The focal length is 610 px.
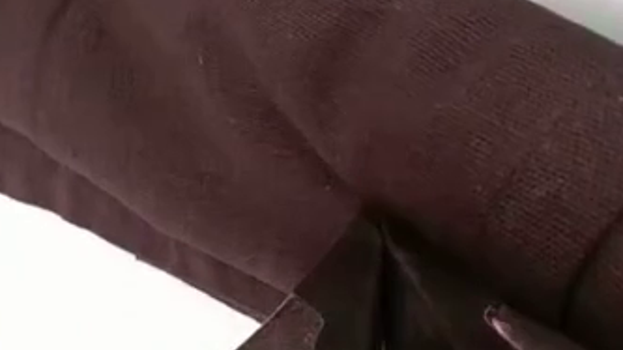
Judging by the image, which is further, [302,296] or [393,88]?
[393,88]

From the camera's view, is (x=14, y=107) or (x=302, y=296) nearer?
(x=302, y=296)

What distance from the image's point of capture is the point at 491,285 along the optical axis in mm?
100

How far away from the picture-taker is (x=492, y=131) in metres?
0.096

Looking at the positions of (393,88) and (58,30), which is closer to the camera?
(393,88)

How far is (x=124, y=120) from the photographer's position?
14.1 centimetres

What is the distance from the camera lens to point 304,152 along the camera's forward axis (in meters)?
0.119

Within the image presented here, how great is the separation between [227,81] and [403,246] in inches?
2.17

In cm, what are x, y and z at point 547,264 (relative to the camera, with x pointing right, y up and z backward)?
(3.6, -1.4, -9.3)

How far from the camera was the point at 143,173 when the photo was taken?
13.9 cm

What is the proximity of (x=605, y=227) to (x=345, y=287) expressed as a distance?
0.040 m

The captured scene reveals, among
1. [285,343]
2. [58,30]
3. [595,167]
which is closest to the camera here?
[285,343]

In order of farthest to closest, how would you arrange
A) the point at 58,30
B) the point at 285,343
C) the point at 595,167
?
the point at 58,30 > the point at 595,167 > the point at 285,343

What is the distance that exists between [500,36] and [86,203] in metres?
0.125

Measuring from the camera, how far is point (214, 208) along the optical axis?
130 mm

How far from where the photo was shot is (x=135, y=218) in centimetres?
16.1

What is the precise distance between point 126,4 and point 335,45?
0.060 meters

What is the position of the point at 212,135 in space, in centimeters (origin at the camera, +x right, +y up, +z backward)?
(-2.1, 0.9, -13.0)

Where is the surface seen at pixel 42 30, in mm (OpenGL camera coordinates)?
(-68, 37, -152)

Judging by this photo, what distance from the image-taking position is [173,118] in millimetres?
135

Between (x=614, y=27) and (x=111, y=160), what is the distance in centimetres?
11.0

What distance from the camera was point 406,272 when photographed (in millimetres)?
83
